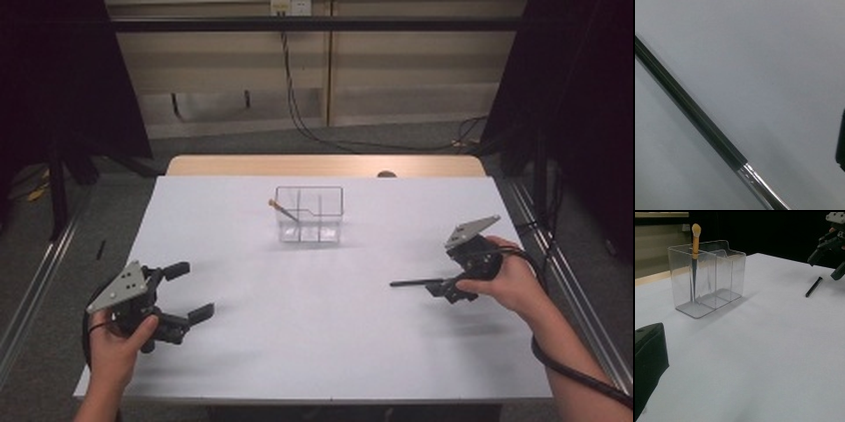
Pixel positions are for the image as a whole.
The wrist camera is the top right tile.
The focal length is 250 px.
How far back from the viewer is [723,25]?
0.15 metres

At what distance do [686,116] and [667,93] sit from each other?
0.058ft

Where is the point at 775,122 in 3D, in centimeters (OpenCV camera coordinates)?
(1.9, 1.0, 14.1)

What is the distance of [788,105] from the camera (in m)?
0.14

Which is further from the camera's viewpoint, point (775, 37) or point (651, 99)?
point (775, 37)

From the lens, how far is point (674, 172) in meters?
0.12

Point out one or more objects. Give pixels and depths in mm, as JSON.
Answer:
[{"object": "black brush", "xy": [707, 131], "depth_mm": 129}]

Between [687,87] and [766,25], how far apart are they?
64 millimetres

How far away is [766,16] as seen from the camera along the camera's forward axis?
16.0cm

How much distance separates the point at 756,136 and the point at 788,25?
0.242 ft

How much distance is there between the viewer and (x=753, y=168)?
132mm

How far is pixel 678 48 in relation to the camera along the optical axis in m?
0.14

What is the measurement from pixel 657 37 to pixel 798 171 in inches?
4.33

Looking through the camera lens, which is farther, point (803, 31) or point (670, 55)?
point (803, 31)

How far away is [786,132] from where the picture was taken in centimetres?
14.1

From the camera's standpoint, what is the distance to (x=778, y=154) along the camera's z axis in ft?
0.45

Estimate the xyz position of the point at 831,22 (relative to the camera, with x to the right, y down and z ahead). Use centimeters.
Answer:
(5.8, -5.3, 16.7)
